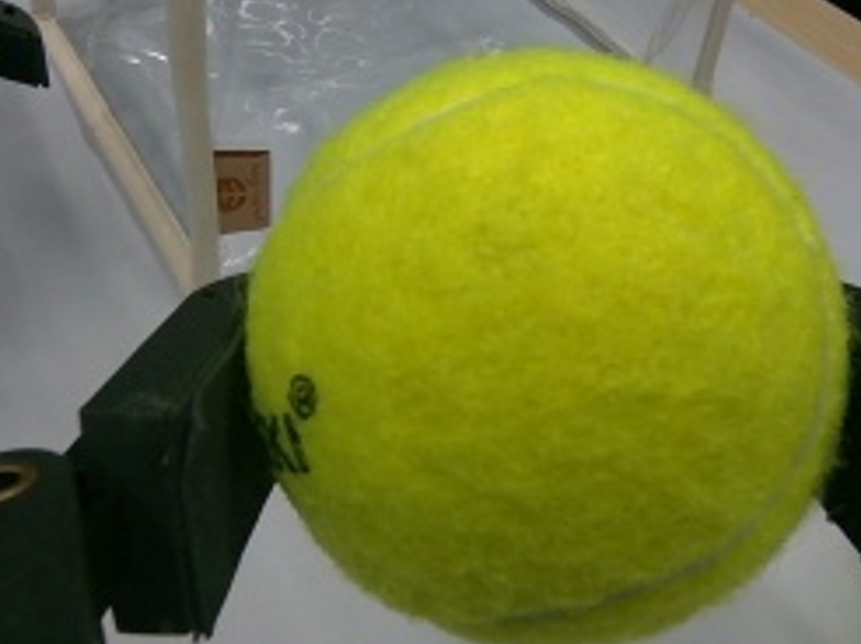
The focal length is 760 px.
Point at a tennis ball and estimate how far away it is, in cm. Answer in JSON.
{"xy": [544, 348], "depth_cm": 6.3}
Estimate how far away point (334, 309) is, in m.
0.069
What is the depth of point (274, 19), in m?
0.390
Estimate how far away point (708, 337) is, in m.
0.064
